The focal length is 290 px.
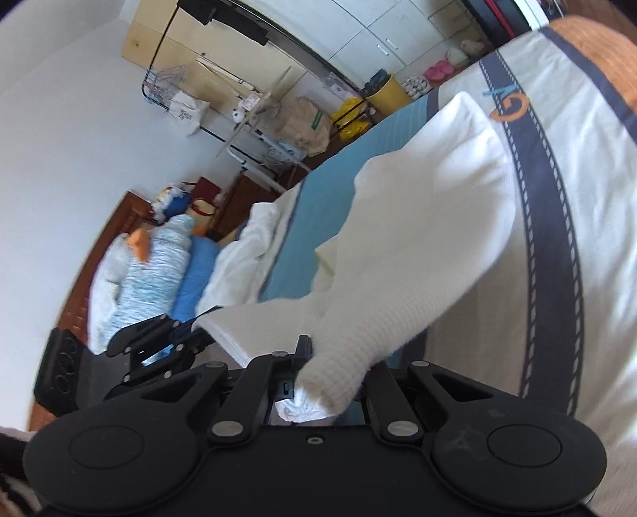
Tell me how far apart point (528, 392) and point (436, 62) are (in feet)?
6.600

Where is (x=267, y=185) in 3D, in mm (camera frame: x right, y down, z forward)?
(-275, -550, 1719)

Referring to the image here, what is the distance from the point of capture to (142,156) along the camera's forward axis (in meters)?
1.595

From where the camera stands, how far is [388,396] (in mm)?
70

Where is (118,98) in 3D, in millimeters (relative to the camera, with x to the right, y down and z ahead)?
(-1400, -1281, 1501)

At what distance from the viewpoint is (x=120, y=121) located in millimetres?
1508

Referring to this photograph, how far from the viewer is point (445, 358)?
290mm

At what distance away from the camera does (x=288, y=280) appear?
681 millimetres

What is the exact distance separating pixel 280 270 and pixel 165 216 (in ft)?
3.536

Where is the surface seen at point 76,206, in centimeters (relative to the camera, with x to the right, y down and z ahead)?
(-134.0, -40.1, 125.2)

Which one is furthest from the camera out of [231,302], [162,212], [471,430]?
[162,212]

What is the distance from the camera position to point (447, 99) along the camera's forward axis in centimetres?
49.6

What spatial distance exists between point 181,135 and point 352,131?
47.82 inches

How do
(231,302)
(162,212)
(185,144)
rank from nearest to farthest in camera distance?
(231,302)
(162,212)
(185,144)

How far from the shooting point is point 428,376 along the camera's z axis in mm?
77

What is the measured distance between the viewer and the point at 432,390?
6.9 centimetres

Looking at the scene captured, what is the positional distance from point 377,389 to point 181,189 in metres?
1.699

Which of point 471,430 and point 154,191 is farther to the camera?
point 154,191

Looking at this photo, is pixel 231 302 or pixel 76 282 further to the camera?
pixel 76 282

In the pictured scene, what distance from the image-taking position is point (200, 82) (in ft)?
5.951

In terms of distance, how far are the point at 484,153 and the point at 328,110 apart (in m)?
1.935

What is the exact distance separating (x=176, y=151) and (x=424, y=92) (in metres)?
1.652
